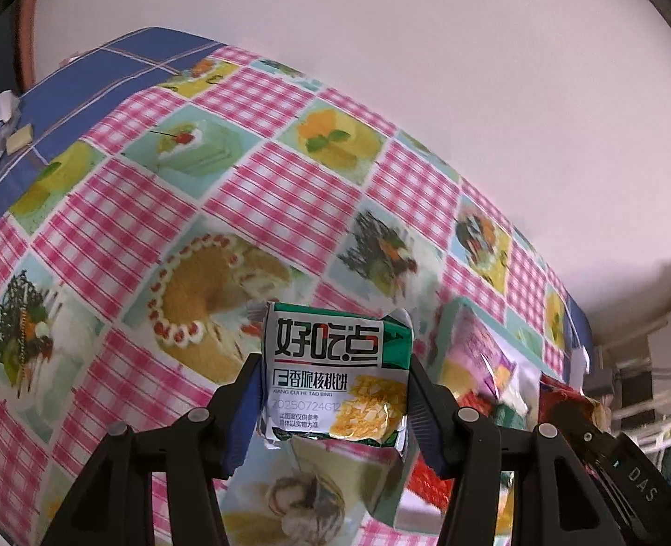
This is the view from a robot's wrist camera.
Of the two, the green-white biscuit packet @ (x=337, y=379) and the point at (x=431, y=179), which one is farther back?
the point at (x=431, y=179)

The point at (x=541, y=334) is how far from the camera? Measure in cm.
36.6 cm

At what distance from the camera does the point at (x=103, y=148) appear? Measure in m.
0.202 m

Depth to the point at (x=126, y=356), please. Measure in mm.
154 mm

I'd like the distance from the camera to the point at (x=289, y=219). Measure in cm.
25.7 cm

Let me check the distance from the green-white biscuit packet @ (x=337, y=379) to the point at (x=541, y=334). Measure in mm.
430 mm

